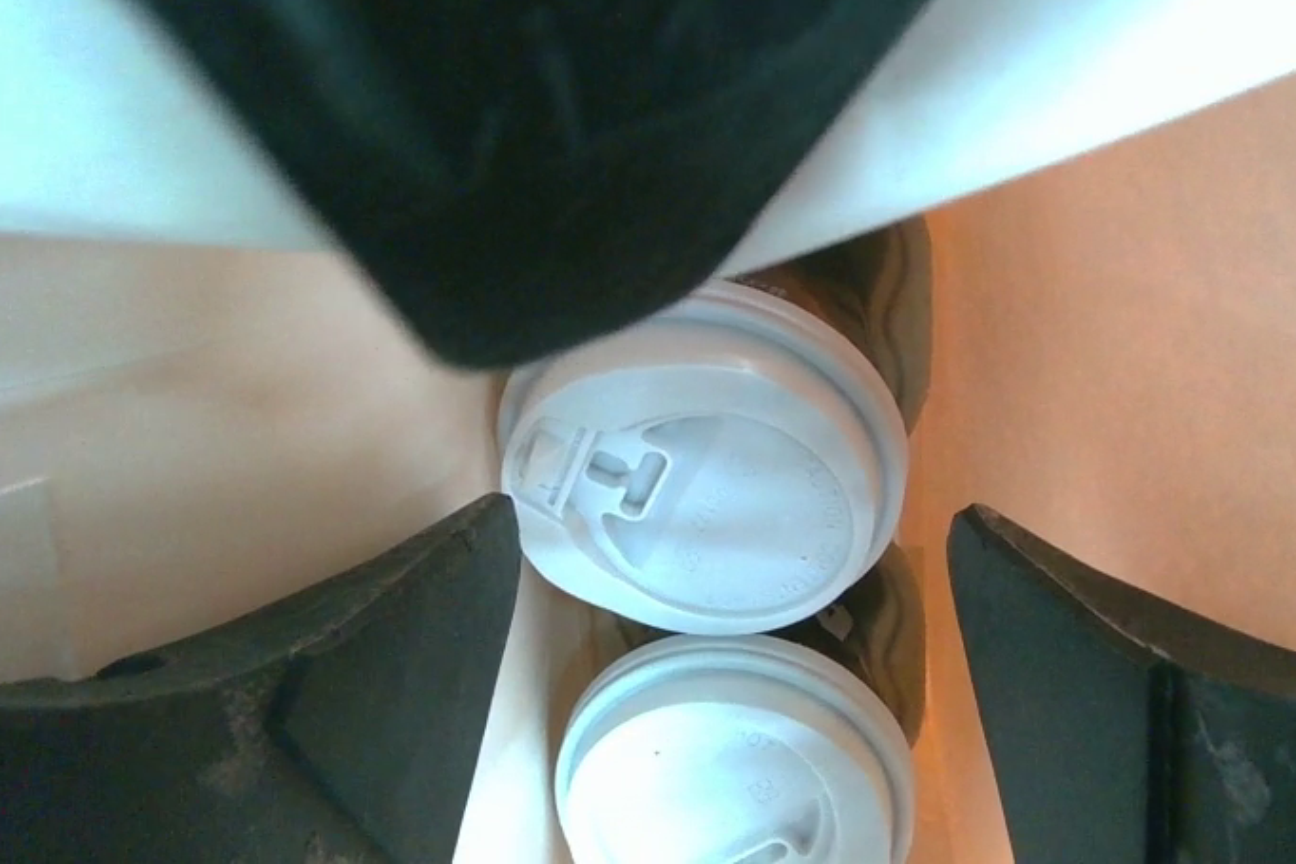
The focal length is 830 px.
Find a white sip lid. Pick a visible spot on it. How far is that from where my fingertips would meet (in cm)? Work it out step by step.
Where the fingertips would meet: at (731, 518), depth ≈ 14.9 cm
White sip lid: at (732, 758), depth ≈ 14.6 cm
Ahead = object depth - fingertip depth = 14.6 - 14.9 = -0.3 cm
Right of the fingertips ≈ 0.0 cm
Down from the fingertips ≈ 4.3 cm
Distance = sqrt(ahead^2 + right^2 + down^2) = sqrt((-0.3)^2 + 0.0^2 + 4.3^2) = 4.3 cm
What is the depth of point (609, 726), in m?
0.145
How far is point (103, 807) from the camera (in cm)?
5.6
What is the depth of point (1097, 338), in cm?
16.3
